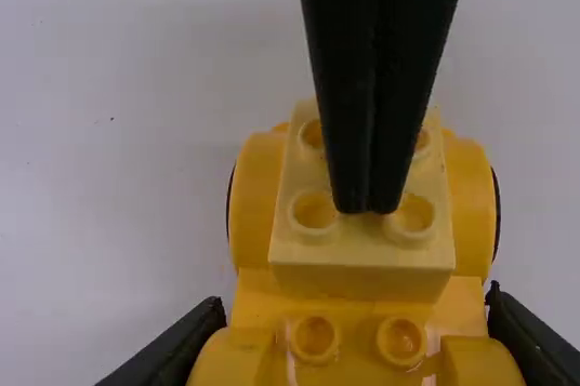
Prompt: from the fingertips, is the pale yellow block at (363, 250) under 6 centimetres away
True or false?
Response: true

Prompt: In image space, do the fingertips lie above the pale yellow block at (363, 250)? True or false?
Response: false

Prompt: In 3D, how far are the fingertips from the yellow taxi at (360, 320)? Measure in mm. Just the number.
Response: 16

